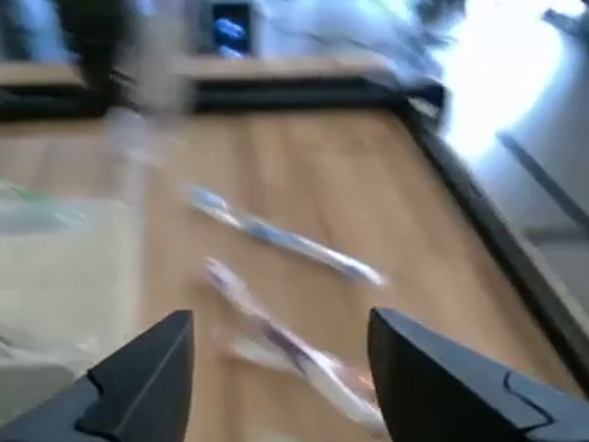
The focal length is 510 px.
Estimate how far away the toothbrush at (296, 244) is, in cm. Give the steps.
Physical size ≈ 20.3 cm
Edge pixels: (188, 194), (384, 285)
Apparent size = √((384 − 188)² + (285 − 194)²) = 216 px
Depth = focal length × physical size / apparent size = 510 × 20.3 / 216 = 47.9 cm
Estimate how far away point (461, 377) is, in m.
0.074
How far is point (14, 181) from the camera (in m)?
0.510
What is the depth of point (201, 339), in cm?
36.8
